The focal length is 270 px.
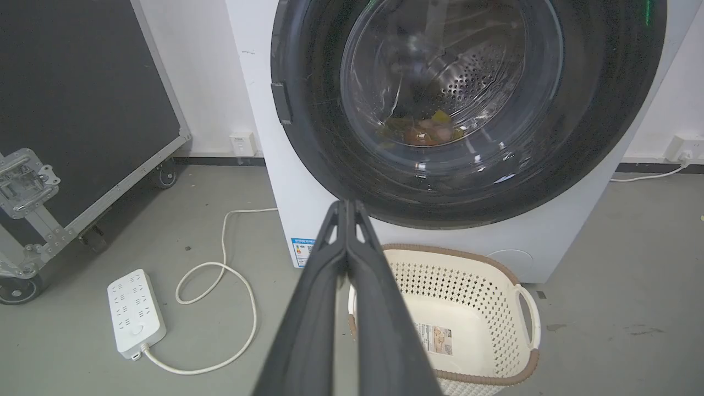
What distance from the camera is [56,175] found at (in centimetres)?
65.3

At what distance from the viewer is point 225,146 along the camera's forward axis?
3.934 feet

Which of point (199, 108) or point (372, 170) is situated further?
point (199, 108)

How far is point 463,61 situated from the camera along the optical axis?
40.2cm

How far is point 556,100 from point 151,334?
0.896 meters

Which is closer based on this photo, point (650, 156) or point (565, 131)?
point (565, 131)

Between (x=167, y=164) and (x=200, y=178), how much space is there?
0.137m

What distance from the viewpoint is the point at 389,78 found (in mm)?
433

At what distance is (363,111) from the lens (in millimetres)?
460

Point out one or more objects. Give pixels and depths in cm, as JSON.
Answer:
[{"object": "black wheeled case", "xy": [83, 99], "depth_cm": 70.8}, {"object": "door", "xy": [605, 110], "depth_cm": 34.5}]

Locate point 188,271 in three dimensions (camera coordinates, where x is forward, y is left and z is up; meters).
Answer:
(0.761, 0.464, -0.230)

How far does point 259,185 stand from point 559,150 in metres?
0.985

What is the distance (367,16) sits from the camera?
371 millimetres

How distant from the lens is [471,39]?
0.380 metres

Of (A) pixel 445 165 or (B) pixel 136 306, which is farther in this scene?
(B) pixel 136 306

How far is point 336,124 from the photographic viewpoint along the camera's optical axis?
1.462 feet

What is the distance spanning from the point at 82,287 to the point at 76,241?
0.267 meters

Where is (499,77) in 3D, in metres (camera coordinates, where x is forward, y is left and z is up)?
(0.404, -0.227, 0.175)
